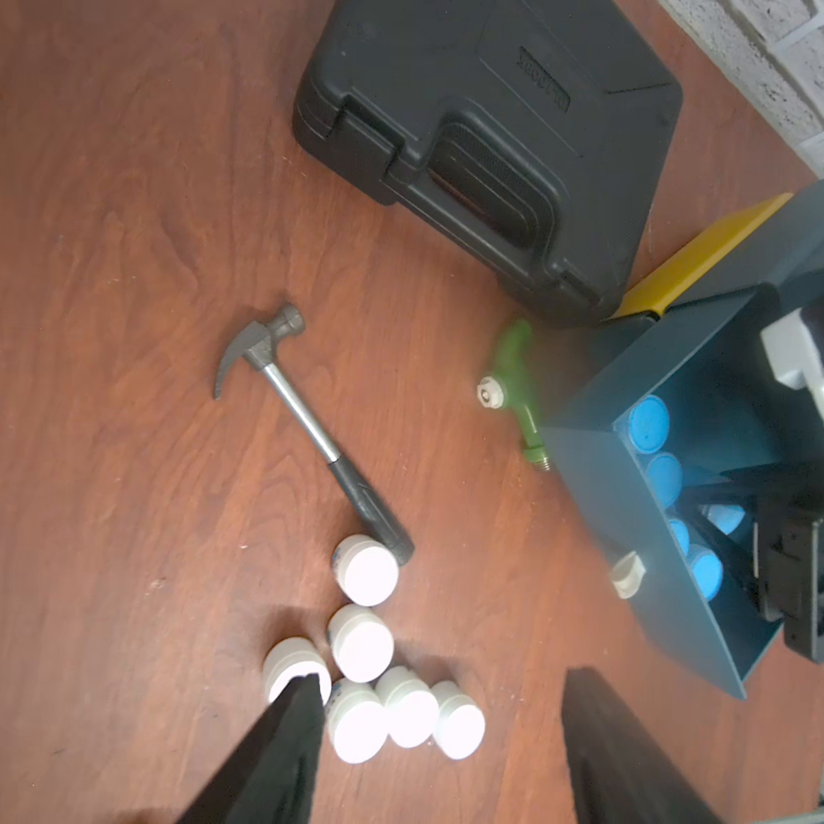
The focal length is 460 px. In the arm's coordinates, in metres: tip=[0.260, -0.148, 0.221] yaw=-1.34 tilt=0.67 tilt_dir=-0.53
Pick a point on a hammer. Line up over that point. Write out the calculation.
Hammer: at (298, 413)
Where the gripper would land: (282, 510)
Gap right in the image ≈ 0.008 m
Gap up in the image ≈ 0.056 m
Image right, in the arm's axes = (cos(yaw), sin(yaw)) = (cos(-1.34), sin(-1.34)) = (0.229, -0.973)
Image up, in the arm's axes = (-sin(yaw), cos(yaw)) = (0.973, 0.229)
Move = gap right × image right + gap up × image up = 0.008 × (0.229, -0.973) + 0.056 × (0.973, 0.229) = (0.056, 0.005) m
Target = tip + move = (0.260, -0.148) + (0.056, 0.005) = (0.316, -0.143) m
Length of the move = √(0.056² + 0.005²) = 0.056 m
Lined up to begin with (within 0.02 m)? 0.056 ≥ 0.02, so no
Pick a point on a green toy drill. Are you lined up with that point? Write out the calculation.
Green toy drill: at (516, 384)
Where the gripper would land: (282, 510)
Gap right in the image ≈ 0.157 m
Gap up in the image ≈ 0.075 m
Image right, in the arm's axes = (cos(yaw), sin(yaw)) = (cos(-1.34), sin(-1.34)) = (0.229, -0.973)
Image up, in the arm's axes = (-sin(yaw), cos(yaw)) = (0.973, 0.229)
Move = gap right × image right + gap up × image up = 0.157 × (0.229, -0.973) + 0.075 × (0.973, 0.229) = (0.109, -0.136) m
Target = tip + move = (0.260, -0.148) + (0.109, -0.136) = (0.369, -0.284) m
Length of the move = √(0.109² + (-0.136)²) = 0.174 m
Lined up (within 0.02 m)? 0.174 ≥ 0.02, so no
